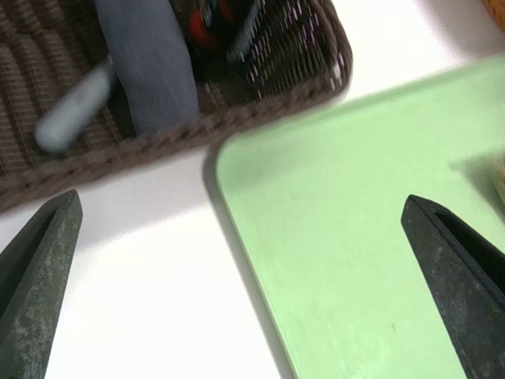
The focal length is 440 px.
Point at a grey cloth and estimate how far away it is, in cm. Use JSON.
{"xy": [135, 13], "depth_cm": 29.3}
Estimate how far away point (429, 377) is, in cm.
32.3
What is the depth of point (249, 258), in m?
0.332
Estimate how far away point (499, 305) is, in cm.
8.2
